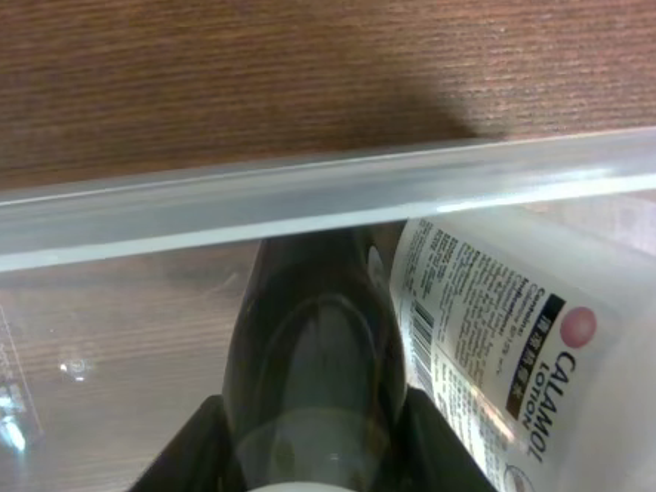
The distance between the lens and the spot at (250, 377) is 8.1 cm.
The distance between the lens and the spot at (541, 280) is 9.0 cm.
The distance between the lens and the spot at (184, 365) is 16.1 cm.
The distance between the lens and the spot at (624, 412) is 7.0 cm.
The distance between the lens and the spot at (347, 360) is 8.1 cm.
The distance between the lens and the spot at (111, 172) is 13.9 cm.
